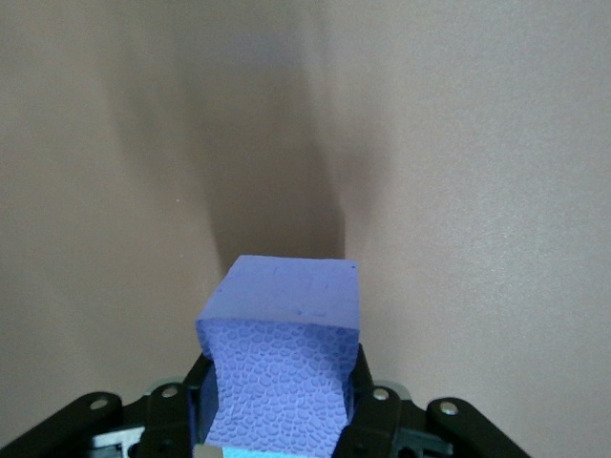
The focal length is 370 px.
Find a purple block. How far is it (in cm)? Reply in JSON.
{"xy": [277, 326], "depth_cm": 12.7}
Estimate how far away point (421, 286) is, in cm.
20.3
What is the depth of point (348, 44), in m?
0.170
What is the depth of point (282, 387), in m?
0.133
